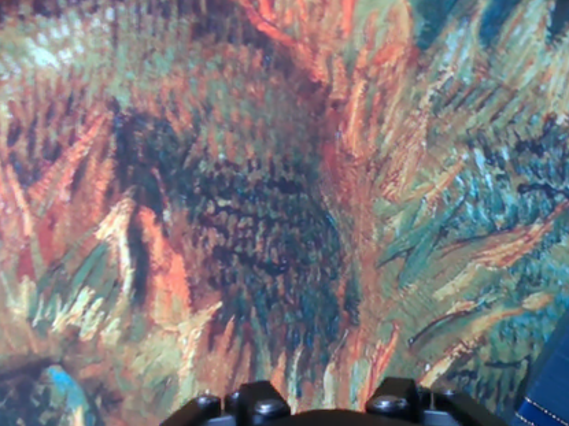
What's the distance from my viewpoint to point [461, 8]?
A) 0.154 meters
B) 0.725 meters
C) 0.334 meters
C
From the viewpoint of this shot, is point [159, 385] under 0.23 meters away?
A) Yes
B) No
B
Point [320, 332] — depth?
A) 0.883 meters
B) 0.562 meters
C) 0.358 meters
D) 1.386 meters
C
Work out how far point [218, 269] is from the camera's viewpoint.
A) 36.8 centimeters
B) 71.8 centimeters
A
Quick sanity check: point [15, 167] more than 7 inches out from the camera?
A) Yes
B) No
A
